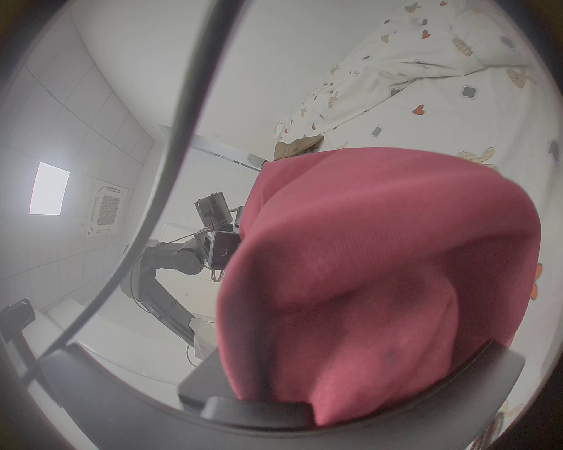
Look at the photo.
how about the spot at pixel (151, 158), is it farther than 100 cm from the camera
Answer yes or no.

Yes.

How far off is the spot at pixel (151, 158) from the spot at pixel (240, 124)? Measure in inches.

About 99.6 in apart.

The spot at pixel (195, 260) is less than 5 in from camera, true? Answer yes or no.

No.

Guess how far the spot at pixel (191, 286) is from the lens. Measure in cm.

Maybe 265.4 cm.

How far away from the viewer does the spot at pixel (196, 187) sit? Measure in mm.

About 2995 mm from the camera.

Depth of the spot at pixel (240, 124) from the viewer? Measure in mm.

The spot at pixel (240, 124) sits about 1590 mm away.

